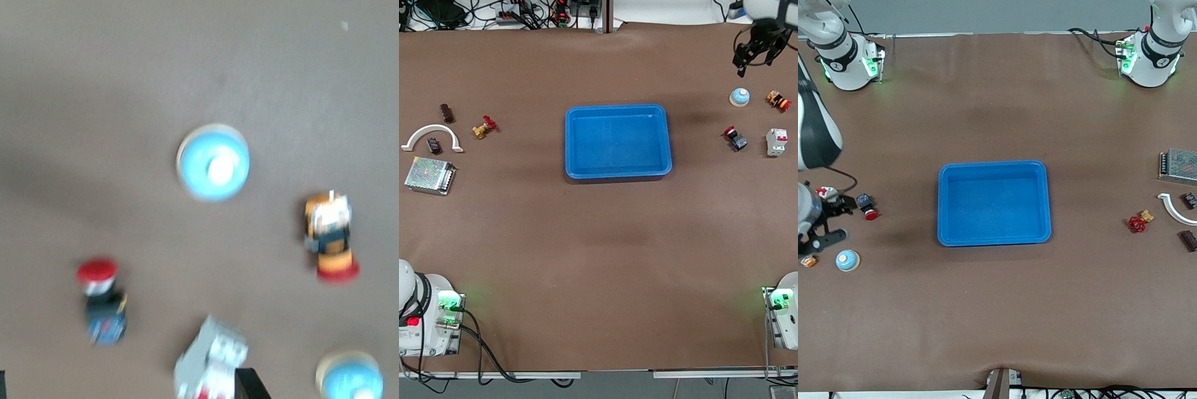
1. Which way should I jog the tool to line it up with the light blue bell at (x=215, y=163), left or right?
Right
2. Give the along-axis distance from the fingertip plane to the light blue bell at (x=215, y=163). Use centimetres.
16.1 cm
